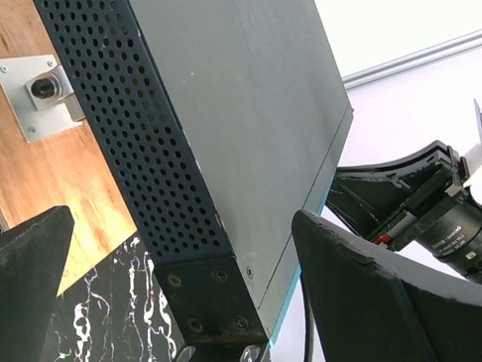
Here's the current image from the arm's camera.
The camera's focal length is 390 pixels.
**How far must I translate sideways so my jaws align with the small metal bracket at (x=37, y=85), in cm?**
16.7 cm to the left

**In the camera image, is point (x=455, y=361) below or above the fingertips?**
below

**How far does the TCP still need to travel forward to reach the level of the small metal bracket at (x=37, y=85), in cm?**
26.6 cm

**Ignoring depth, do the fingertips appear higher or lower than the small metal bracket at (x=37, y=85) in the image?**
lower

